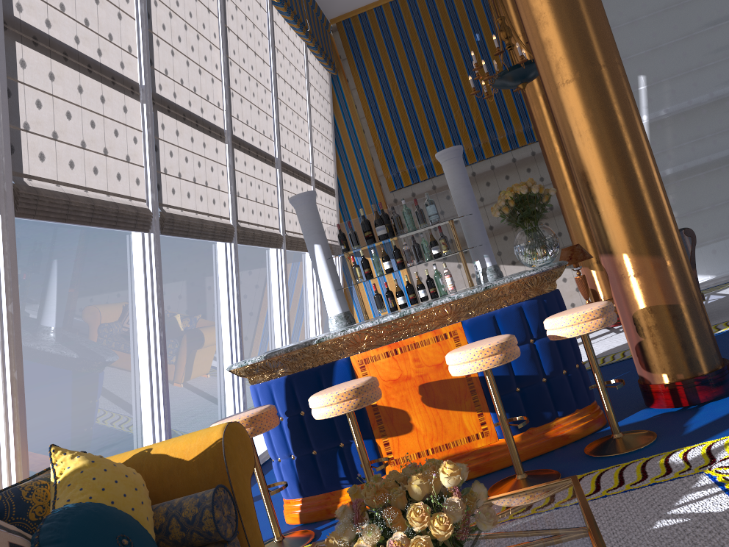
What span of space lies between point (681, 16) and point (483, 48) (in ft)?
9.58

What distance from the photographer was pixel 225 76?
250 inches

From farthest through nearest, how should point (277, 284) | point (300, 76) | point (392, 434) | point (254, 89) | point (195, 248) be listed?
1. point (195, 248)
2. point (300, 76)
3. point (277, 284)
4. point (254, 89)
5. point (392, 434)

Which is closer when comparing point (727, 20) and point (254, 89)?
point (254, 89)

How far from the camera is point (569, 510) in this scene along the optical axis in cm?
359

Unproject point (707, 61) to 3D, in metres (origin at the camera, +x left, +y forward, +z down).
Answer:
(-5.05, 9.53, -3.13)

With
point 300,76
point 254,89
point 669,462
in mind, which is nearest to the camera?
point 669,462

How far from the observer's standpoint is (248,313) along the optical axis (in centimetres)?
2855

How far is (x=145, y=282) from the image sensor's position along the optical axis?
4.81 metres

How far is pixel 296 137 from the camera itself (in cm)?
867

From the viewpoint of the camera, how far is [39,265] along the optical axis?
23290 millimetres

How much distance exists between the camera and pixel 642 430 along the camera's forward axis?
366 cm

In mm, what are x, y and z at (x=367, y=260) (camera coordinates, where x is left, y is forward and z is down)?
(-27, 5151, -101)

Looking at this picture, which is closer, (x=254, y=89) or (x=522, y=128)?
(x=254, y=89)

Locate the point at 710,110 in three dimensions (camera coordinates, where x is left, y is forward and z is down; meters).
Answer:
(-5.09, 9.52, -2.40)

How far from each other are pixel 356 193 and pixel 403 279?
561 centimetres

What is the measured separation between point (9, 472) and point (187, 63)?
11.8 feet

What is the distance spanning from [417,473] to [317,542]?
787 millimetres

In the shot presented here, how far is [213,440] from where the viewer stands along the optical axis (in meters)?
2.77

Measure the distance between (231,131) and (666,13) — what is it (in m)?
7.07

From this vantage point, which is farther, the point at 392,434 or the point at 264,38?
the point at 264,38

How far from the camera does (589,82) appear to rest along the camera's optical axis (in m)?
3.96

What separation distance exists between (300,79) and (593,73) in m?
5.77
